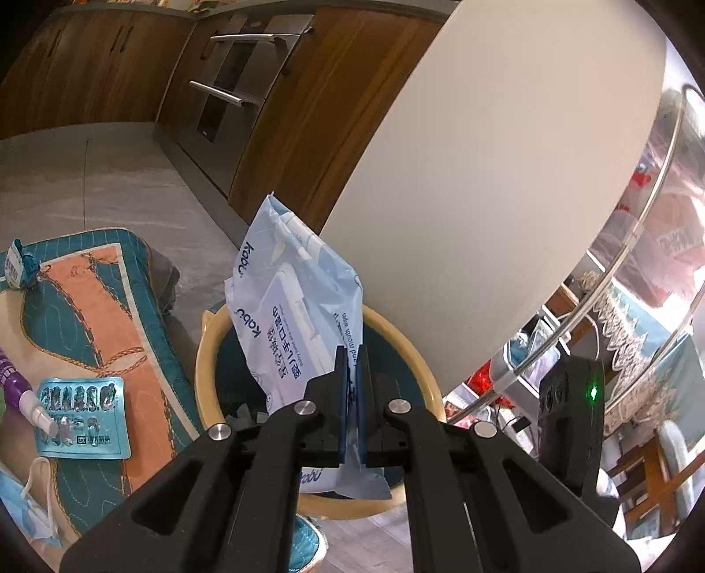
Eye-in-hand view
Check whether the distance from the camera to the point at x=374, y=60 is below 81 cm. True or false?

true

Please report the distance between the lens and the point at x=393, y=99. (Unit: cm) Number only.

39.8

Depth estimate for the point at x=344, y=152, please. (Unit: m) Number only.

0.479

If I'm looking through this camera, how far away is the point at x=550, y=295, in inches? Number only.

10.0

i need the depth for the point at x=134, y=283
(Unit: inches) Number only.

8.8

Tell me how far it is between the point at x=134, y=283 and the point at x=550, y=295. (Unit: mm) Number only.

467

